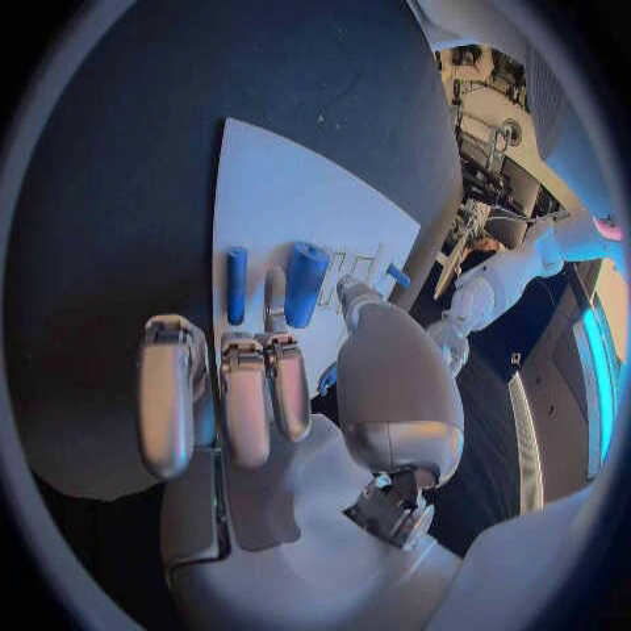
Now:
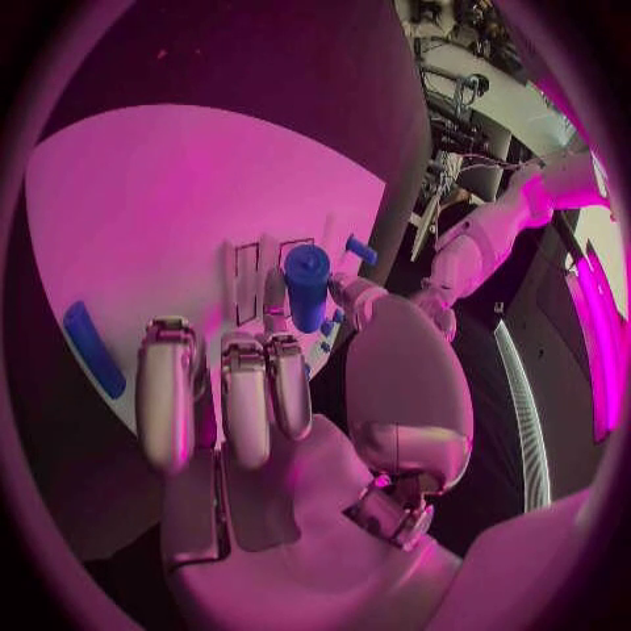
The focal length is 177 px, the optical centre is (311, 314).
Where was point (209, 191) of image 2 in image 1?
[323, 210]
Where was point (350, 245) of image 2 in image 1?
[390, 269]
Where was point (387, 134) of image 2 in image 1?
[425, 186]
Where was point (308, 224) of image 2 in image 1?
[366, 246]
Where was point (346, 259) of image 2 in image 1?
[384, 281]
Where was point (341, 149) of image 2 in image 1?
[394, 197]
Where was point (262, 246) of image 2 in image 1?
[343, 254]
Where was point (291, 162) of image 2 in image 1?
[365, 203]
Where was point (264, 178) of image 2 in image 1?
[351, 211]
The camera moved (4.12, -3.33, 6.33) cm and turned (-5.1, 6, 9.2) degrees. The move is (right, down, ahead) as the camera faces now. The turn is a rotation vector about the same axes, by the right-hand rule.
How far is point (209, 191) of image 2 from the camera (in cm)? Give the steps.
Match in image 1: (323, 210)
Lens distortion: too large to triangulate
Depth ≈ 8.3 cm
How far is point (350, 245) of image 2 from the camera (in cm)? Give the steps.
Match in image 1: (390, 269)
Lens distortion: too large to triangulate
Depth ≈ 23.0 cm
